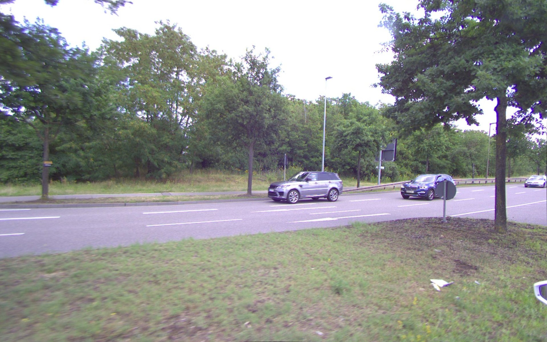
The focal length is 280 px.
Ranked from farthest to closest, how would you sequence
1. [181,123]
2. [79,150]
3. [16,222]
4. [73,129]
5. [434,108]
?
[181,123]
[79,150]
[73,129]
[16,222]
[434,108]

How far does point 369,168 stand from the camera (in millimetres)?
35192

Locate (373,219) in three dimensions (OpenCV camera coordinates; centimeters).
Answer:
(347, 156, 996)

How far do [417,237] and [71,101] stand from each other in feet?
23.6

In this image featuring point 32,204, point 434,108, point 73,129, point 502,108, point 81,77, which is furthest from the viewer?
point 73,129

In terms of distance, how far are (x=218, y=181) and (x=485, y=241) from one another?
21.4 metres

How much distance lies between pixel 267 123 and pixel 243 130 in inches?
107

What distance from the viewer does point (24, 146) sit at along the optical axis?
2209 centimetres

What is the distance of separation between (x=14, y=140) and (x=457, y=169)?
63.0 meters

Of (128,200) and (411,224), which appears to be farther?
(128,200)

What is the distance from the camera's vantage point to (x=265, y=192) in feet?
66.4

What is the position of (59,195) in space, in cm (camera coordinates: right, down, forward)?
(-1236, 124, 1608)

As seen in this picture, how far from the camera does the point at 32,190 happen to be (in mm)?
16903

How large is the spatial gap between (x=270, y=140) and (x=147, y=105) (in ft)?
32.0

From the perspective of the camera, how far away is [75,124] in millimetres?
14024

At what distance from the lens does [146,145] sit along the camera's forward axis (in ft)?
71.5

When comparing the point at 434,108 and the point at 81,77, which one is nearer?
the point at 81,77

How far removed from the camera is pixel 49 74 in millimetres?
3557

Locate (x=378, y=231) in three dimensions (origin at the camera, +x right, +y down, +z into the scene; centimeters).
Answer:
(266, 144, 722)

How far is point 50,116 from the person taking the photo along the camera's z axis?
13.5 metres

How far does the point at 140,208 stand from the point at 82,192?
776 centimetres

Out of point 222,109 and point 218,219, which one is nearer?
point 218,219

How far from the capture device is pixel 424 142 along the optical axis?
3056 centimetres
